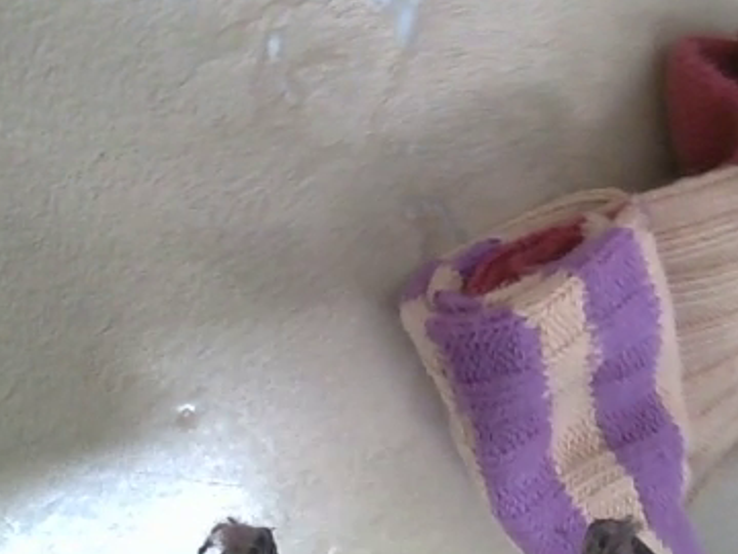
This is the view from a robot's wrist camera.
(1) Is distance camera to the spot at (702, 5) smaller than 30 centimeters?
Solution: Yes
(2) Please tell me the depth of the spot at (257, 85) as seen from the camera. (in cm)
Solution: 11.3 centimeters, roughly.
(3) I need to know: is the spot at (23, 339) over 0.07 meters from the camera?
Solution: Yes
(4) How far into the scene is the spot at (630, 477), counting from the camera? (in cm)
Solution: 12.1 centimeters, roughly.
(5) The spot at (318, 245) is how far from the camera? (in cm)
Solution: That's 12.3 centimeters.
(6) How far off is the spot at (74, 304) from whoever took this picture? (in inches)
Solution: Somewhere near 4.2 inches.
